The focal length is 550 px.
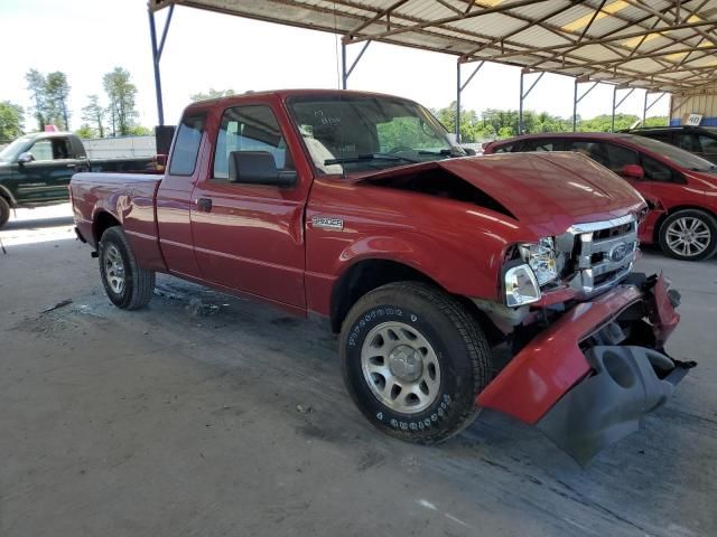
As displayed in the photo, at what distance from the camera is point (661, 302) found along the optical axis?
3080 millimetres

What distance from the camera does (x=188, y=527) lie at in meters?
2.29

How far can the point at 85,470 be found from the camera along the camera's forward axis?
2.71 metres

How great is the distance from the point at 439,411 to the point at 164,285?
14.8 ft

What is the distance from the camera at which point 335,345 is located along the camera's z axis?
14.1ft

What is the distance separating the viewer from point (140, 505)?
8.00ft

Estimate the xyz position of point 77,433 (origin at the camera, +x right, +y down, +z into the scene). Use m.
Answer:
(-1.58, 0.93, 3.07)

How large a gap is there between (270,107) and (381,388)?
1941 mm

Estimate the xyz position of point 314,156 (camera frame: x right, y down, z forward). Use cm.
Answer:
(-27, -69, 332)

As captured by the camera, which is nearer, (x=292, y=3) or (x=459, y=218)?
(x=459, y=218)

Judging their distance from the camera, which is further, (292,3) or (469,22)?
(469,22)

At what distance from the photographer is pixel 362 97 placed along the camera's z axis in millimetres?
3928

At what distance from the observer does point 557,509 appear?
2.36 metres

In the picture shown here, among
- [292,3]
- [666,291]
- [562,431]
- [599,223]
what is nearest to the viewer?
[562,431]

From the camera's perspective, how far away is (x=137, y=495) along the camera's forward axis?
2510 mm

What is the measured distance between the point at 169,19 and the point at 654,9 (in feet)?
41.8

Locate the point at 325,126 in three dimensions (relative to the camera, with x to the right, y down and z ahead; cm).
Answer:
(-21, -92, 354)

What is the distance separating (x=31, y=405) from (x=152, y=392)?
72 centimetres

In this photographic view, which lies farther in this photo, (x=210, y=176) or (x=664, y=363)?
(x=210, y=176)

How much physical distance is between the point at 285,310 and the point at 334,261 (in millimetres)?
730

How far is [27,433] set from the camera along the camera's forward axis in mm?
3086

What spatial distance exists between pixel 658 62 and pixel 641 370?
2584 cm

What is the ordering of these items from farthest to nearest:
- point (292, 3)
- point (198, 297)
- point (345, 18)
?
point (345, 18) → point (292, 3) → point (198, 297)
